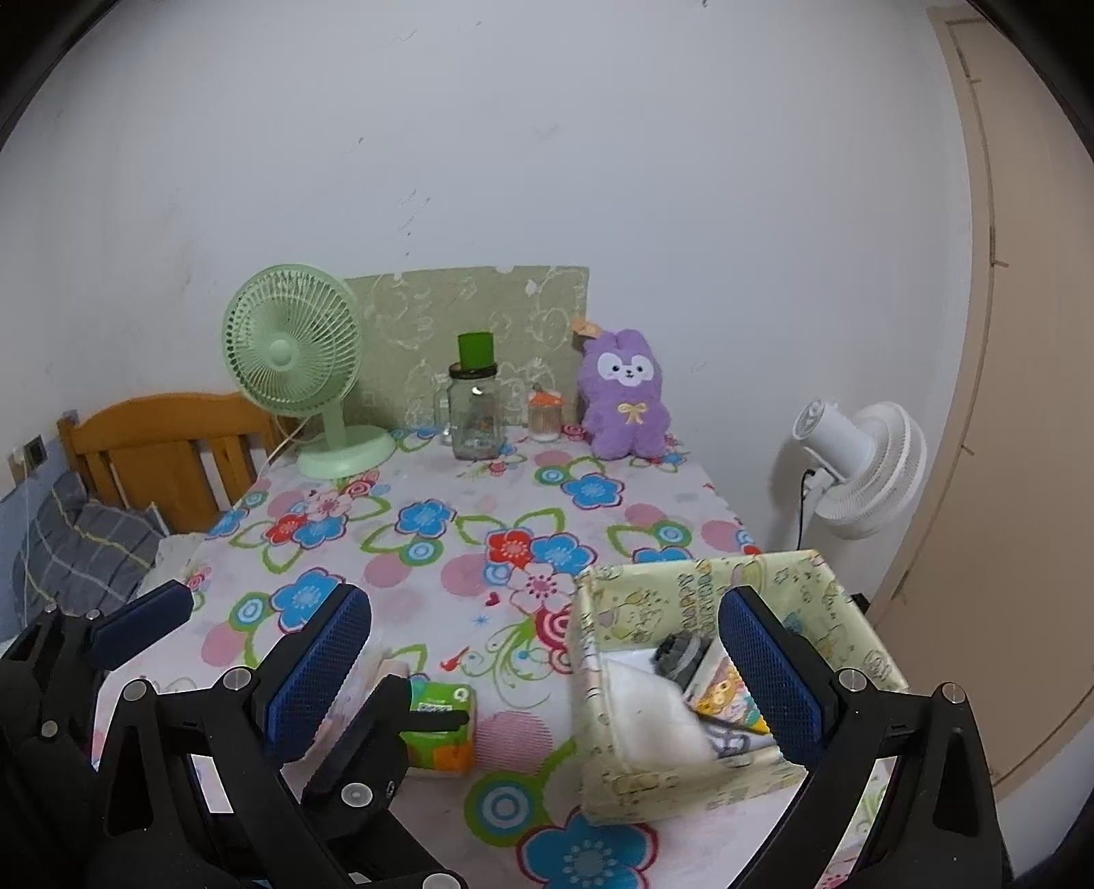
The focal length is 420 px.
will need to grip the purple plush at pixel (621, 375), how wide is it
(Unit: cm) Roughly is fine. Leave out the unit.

12

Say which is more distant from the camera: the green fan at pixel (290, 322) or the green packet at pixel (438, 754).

green fan

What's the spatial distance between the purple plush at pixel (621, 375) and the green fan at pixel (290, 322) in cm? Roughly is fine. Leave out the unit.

47

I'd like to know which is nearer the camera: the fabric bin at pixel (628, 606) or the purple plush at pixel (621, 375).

fabric bin

